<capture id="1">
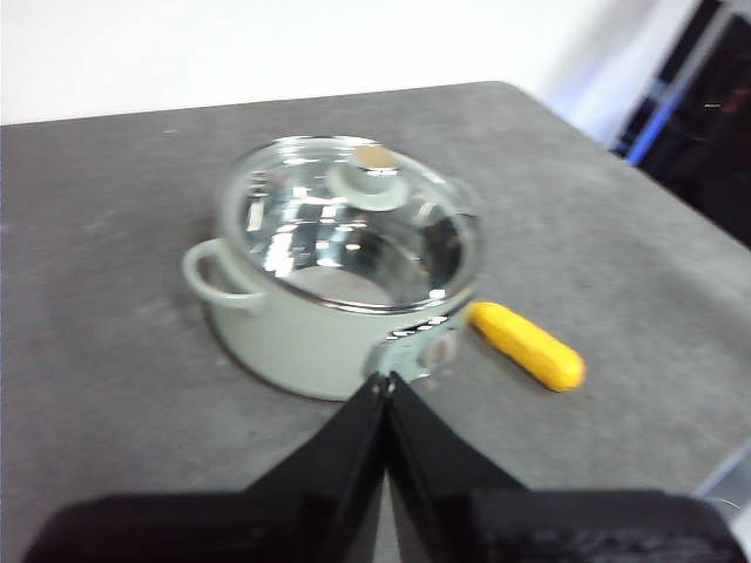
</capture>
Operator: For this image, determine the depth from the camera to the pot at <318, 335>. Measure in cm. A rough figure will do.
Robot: Around 41 cm.
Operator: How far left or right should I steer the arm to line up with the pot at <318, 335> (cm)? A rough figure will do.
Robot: 5 cm left.
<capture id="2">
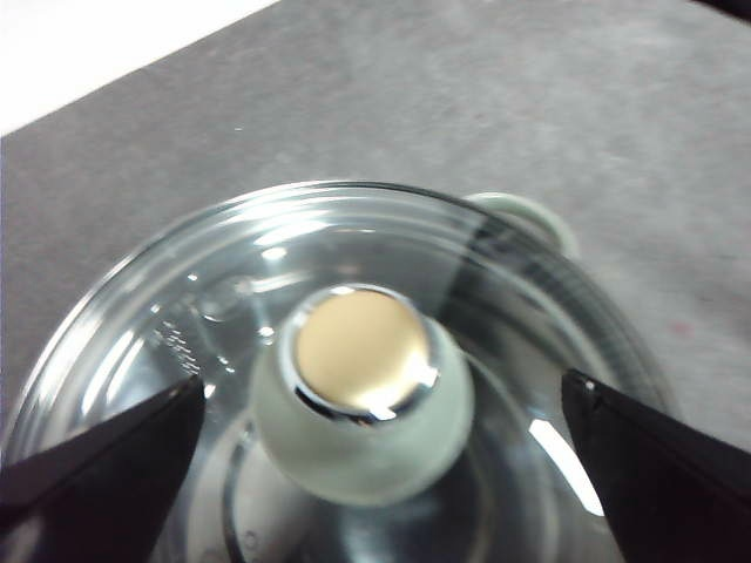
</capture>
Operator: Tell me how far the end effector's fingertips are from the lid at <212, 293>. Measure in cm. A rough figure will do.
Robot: Around 14 cm.
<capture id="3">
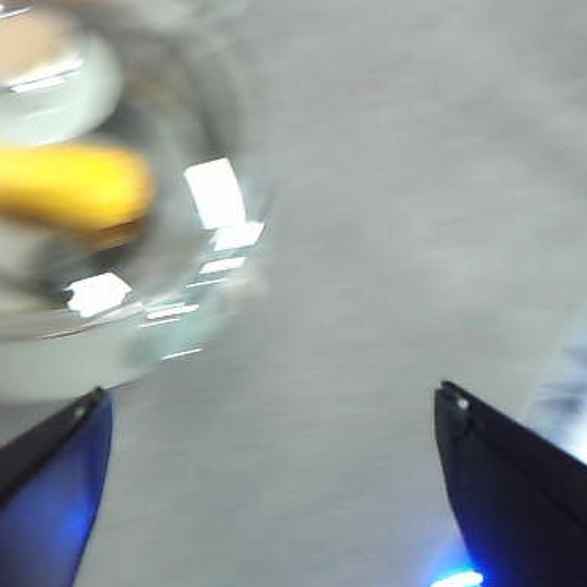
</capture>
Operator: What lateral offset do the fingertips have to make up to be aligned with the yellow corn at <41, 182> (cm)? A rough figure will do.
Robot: 11 cm left.
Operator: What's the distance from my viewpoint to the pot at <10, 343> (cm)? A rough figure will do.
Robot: Around 34 cm.
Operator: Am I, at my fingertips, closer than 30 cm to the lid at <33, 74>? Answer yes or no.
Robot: Yes.
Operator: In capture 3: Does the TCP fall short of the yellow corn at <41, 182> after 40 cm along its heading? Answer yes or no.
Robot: No.
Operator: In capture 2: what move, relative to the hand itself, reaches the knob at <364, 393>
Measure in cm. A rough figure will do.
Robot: 1 cm left; 1 cm down; 2 cm forward.
